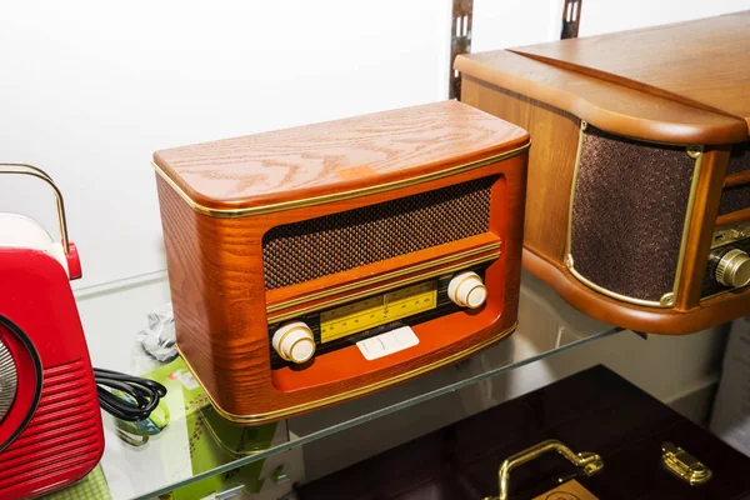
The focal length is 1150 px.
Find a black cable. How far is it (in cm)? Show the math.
Location: (133, 390)
Endpoints: (96, 385), (158, 404)
Apparent size = √((158 - 96)² + (404 - 385)²) = 65 px
Real size ≈ 5.6 cm
Depth = focal length × real size / apparent size = 1150 × 5.6 / 65 = 99.1 cm
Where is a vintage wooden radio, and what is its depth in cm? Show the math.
Location: (341, 255)
Endpoints: (176, 311), (521, 191)
Apparent size = √((521 - 176)² + (311 - 191)²) = 365 px
Real size ≈ 30.1 cm
Depth = focal length × real size / apparent size = 1150 × 30.1 / 365 = 94.8 cm
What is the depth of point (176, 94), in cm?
109.1
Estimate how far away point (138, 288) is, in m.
1.141
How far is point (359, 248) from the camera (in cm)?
94.4
